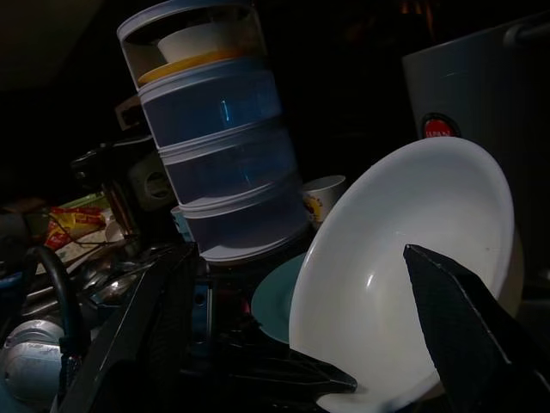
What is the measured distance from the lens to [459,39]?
307 mm

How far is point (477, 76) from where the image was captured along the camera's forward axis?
30.9 centimetres

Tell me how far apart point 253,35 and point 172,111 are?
7.58 inches

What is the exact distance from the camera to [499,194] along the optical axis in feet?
0.487

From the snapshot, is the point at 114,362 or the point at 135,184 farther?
the point at 135,184

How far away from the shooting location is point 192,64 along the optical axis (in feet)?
1.769

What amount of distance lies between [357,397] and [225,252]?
46.3 cm

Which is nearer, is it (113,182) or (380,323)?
(380,323)

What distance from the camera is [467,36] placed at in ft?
0.995

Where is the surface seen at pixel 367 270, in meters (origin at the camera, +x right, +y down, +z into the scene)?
(0.068, 0.052, 0.252)

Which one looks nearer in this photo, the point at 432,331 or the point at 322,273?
the point at 432,331

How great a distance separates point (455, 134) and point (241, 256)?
1.277 feet

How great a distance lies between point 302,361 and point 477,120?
27.5 centimetres

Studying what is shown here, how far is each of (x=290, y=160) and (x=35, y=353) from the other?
0.508 meters

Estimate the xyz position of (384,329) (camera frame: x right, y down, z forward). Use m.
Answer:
(0.068, 0.081, 0.212)

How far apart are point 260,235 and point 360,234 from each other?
1.198 feet

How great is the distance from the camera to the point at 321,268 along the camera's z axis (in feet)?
0.845

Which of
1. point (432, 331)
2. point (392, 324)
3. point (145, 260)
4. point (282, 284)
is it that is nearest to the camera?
point (432, 331)

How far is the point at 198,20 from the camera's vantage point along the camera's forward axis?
0.541m

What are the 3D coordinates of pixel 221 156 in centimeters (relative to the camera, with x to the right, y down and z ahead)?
(-8.7, -7.0, 56.6)

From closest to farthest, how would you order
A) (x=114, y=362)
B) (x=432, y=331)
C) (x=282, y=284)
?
(x=114, y=362) → (x=432, y=331) → (x=282, y=284)

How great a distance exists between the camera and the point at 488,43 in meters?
0.295

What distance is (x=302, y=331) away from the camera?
220mm
